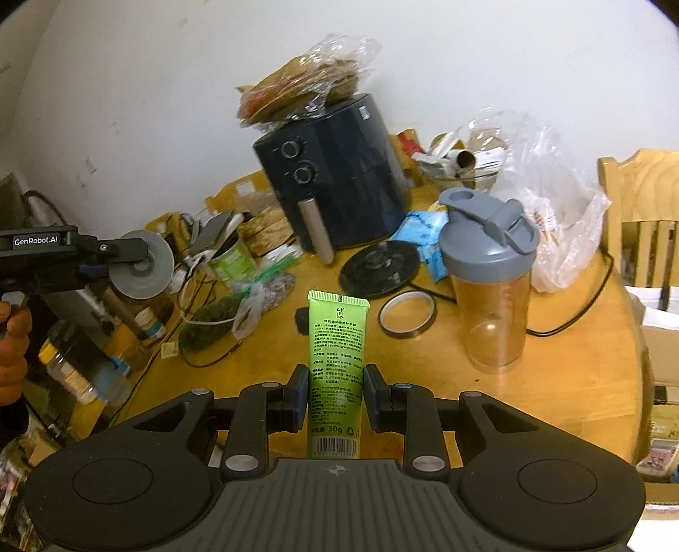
**Question:** Am I right that the spot at pixel column 415, row 97 is closer to the camera than the spot at pixel column 259, row 193, or not? (yes/no)
**Answer:** yes

**Question:** If I drew a straight line from the spot at pixel column 248, row 454 to the spot at pixel column 597, row 320, how long would it be in cm? Round it. Digits only.
**Answer:** 42

**Question:** Estimate the camera's range to the spot at pixel column 597, row 320. Give it in cm. Round it. Digits only.
**Answer:** 31

**Question:** what is distance of the spot at pixel column 103, row 154 to the camera
Give it in cm. Round it. Digits only.
**Answer:** 89

**Question:** Need depth of the spot at pixel column 387, row 84 from the camera. Give it in cm. Round it. Digits only.
**Answer:** 62

**Question:** Give me the depth of the spot at pixel column 248, row 454. Give it in cm. Round it. Digits only.
**Answer:** 6

**Question:** What's the camera depth reading for the spot at pixel column 391, row 285 in cm? Round it. Digits only.
**Answer:** 48

**Question:** what is distance between the spot at pixel column 415, row 97 and the spot at pixel column 391, row 285
Give it in cm. Round it. Digits only.
**Answer:** 50

